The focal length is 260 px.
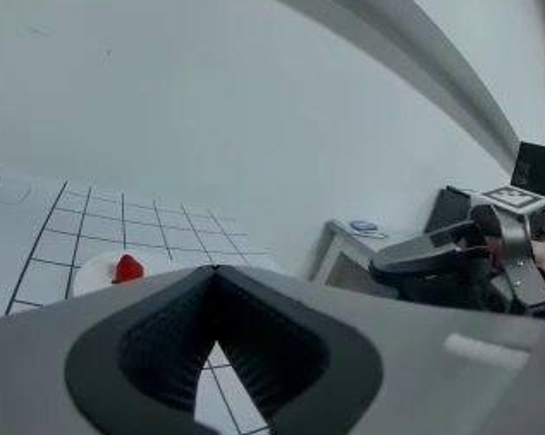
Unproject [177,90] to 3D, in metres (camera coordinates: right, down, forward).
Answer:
(-0.211, -0.284, 0.509)

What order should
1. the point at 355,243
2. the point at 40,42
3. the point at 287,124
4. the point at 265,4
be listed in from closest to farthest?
the point at 40,42 < the point at 265,4 < the point at 287,124 < the point at 355,243

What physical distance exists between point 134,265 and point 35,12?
56.4cm

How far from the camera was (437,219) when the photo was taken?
1323 mm

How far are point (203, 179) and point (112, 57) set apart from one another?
1.208ft

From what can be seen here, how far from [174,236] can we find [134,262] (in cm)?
15.1

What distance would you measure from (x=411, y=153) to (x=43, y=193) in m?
1.211

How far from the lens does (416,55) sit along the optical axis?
2.733 ft

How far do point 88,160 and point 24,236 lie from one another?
306 millimetres

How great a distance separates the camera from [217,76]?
1.760ft

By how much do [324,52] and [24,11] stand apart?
2.525 feet

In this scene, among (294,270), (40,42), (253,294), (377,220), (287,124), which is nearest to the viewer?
(253,294)

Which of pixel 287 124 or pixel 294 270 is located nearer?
pixel 287 124

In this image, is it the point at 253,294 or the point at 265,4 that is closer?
the point at 253,294

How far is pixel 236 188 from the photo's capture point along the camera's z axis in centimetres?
69.9

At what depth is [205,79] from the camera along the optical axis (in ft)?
1.729

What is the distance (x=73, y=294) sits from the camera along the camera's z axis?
0.224 meters

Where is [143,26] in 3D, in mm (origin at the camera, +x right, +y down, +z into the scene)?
(-269, -401, 407)

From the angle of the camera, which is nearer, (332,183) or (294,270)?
(332,183)

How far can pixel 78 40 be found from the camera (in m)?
0.355

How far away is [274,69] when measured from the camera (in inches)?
23.49

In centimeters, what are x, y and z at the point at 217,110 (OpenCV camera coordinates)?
(-12.9, -25.5, 57.6)

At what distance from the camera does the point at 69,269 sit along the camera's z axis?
249 mm
